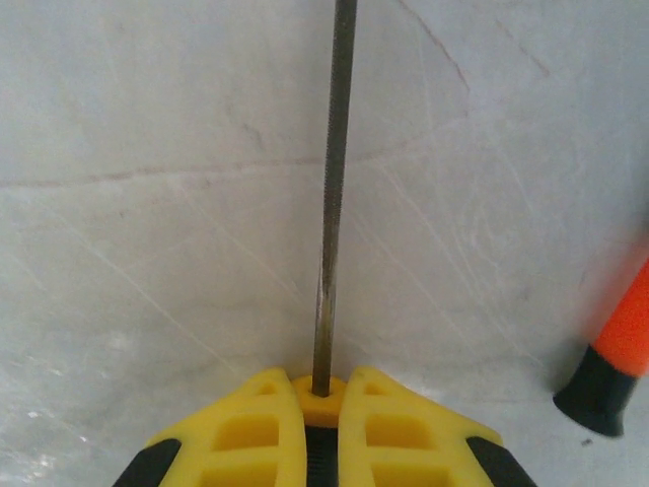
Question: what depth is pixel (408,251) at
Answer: roughly 8.9 centimetres

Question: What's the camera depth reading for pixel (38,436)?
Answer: roughly 9.2 centimetres

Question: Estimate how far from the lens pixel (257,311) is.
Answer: roughly 8.9 centimetres

